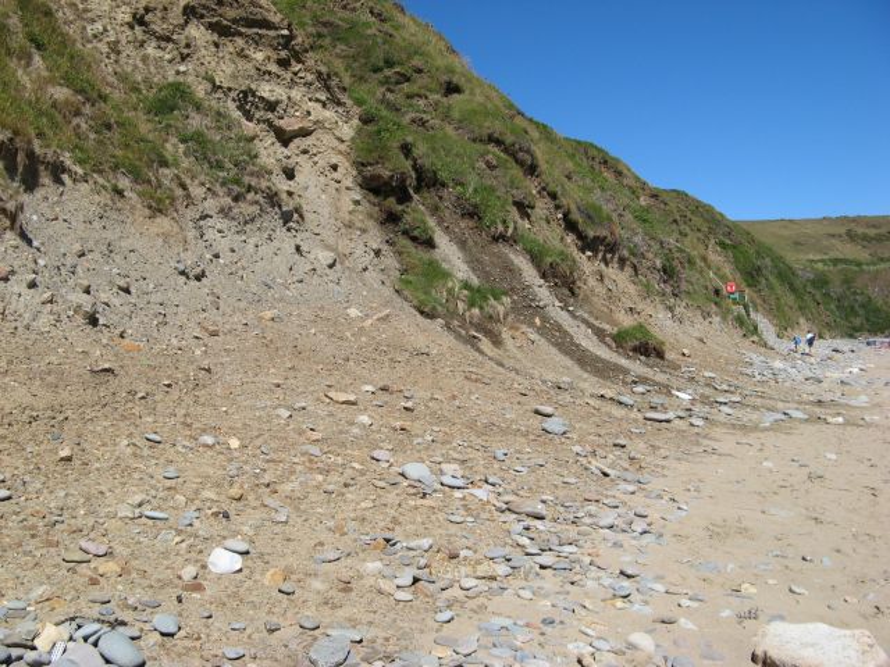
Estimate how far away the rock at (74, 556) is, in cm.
559.2
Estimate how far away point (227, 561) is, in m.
5.977
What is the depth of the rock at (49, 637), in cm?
472.3
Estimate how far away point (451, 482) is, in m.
8.562
